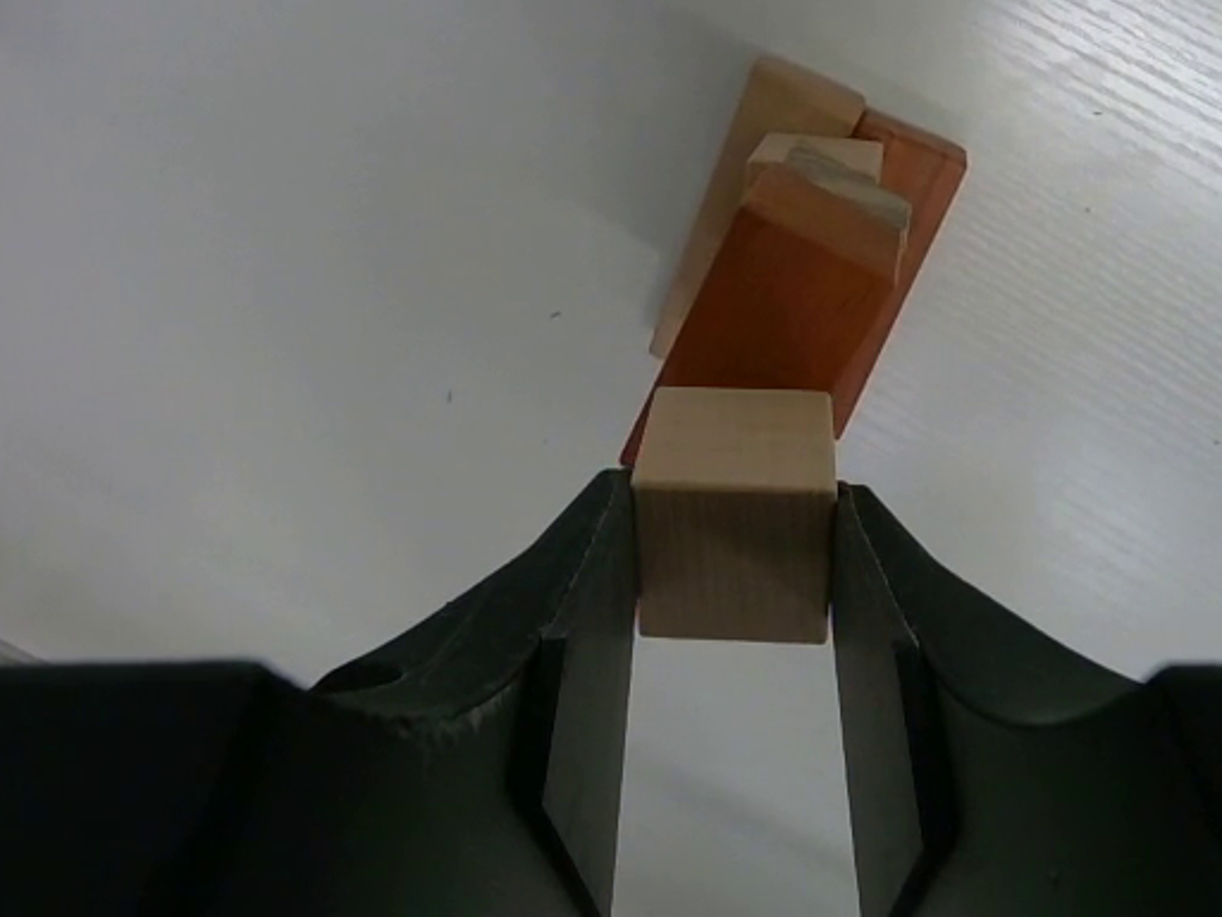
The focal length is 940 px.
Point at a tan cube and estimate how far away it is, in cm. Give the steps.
Location: (738, 464)
Edge pixels: (729, 637), (737, 389)
Size in pixels = sqrt((737 - 729)^2 + (637 - 389)^2) = 248 px
Actual size ≈ 3.9 cm
Distance = focal length * actual size / size in pixels = 940 * 3.9 / 248 = 14.8 cm
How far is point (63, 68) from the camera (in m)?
0.29
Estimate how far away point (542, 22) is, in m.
0.25
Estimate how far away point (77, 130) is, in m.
0.29
